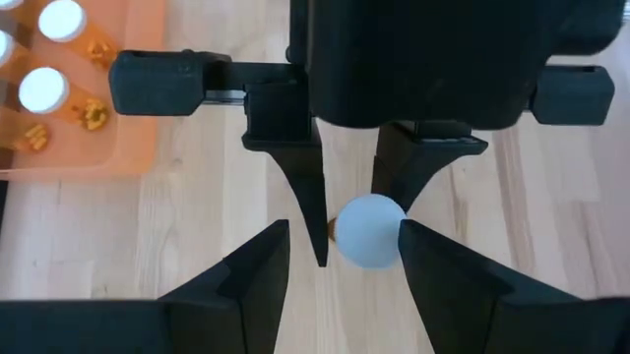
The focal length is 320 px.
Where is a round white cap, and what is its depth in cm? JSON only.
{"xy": [370, 229], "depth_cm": 11.1}
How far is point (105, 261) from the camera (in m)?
0.332
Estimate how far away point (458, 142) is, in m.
0.123
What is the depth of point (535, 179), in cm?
31.1
